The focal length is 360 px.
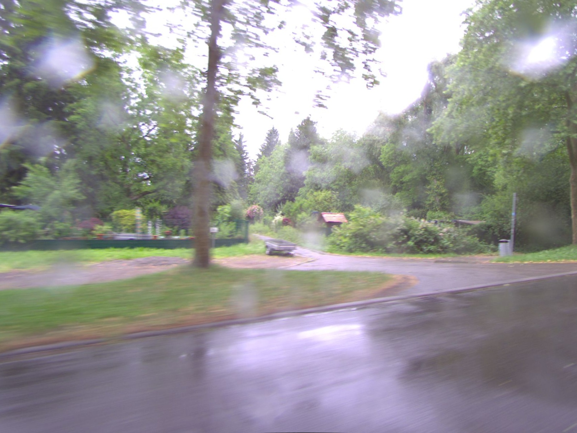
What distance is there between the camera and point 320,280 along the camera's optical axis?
7074 millimetres

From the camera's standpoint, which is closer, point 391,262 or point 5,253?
point 391,262

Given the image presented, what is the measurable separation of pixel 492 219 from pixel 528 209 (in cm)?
299

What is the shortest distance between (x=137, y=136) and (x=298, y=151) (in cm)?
4392

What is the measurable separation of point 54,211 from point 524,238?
34.7 m

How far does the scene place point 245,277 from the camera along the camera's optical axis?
6.82m

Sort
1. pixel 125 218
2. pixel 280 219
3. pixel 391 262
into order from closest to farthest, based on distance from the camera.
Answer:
pixel 391 262 → pixel 125 218 → pixel 280 219

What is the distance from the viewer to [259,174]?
74.1m

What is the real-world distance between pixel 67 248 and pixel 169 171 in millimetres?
14086

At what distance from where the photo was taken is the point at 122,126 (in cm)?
3031

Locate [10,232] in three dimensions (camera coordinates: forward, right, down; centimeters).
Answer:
(1974, -1479, 80)

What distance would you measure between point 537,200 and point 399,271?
19590mm

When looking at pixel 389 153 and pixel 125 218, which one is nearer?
pixel 125 218

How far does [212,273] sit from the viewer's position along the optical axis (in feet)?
24.3

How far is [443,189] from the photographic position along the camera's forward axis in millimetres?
46645

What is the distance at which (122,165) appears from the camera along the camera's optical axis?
34528mm

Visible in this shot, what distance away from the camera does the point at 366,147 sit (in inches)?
2426

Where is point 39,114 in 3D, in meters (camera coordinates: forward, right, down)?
(28.32, -19.07, -7.52)

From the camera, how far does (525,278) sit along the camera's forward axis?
8484 mm

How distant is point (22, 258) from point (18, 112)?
58.4 ft

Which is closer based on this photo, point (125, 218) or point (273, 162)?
point (125, 218)

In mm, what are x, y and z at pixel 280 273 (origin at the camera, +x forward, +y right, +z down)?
(7753, -176, 1197)

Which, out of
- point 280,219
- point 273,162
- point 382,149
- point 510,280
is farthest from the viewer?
point 273,162
